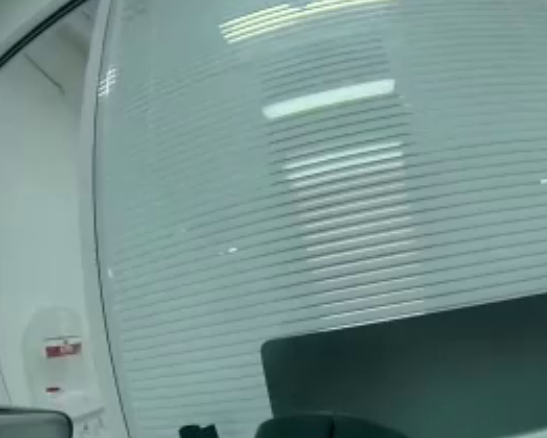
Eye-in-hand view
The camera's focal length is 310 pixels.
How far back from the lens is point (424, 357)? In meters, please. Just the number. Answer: 0.429
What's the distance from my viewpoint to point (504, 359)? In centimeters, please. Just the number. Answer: 38.7
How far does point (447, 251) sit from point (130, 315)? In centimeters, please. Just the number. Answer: 66.9
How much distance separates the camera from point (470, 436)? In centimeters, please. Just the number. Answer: 36.8
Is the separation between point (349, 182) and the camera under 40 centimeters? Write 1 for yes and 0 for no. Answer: 0
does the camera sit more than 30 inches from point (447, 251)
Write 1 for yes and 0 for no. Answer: 0
